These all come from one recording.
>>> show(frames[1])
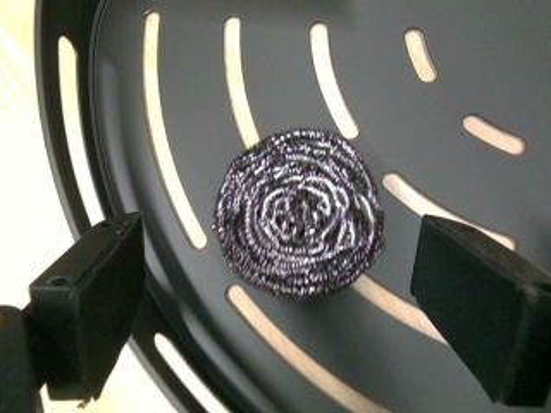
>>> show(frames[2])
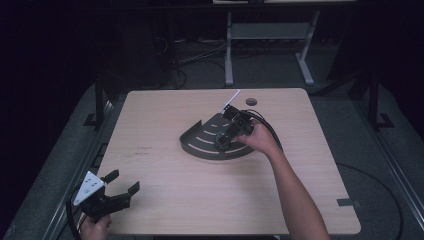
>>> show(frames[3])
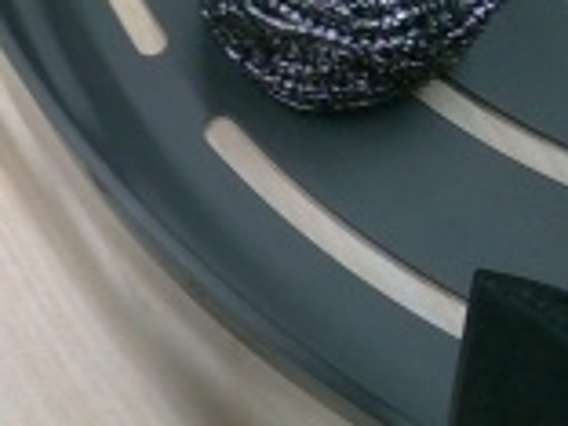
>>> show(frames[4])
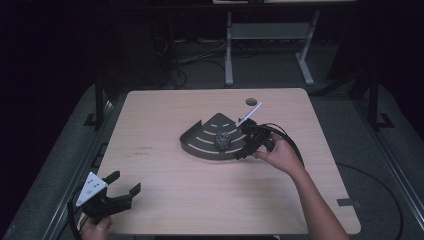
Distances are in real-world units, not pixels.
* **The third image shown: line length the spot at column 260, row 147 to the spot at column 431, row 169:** 3.7 cm
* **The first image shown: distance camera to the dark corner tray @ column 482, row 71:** 16.2 cm
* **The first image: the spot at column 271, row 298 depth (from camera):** 15.5 cm
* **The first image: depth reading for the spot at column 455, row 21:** 16.6 cm
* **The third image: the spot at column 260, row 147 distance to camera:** 18.1 cm
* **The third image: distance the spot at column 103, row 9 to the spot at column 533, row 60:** 9.6 cm
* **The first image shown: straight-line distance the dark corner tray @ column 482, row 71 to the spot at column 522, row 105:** 2.1 cm
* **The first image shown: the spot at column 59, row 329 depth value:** 6.3 cm
